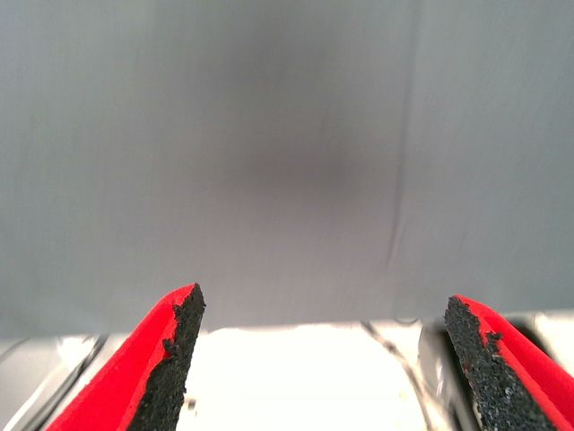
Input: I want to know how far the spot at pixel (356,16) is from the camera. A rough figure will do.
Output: 16 cm
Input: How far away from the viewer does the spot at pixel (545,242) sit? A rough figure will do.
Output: 24 cm
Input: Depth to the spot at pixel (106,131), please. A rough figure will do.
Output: 19 cm
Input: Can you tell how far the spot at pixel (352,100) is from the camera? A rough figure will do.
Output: 18 cm
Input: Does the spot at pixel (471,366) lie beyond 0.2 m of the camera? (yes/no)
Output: No
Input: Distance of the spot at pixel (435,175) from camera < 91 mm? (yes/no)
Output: No
